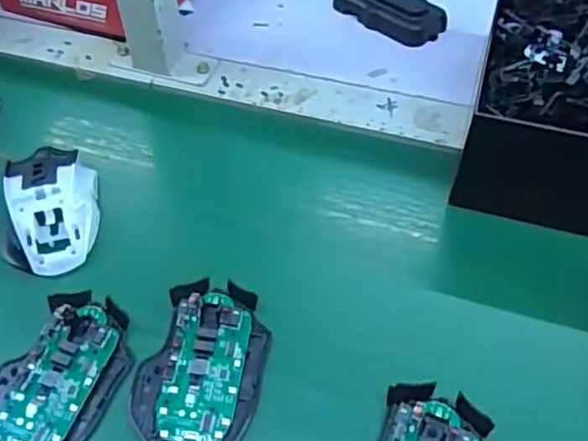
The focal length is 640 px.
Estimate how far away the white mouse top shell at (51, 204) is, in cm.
47.4
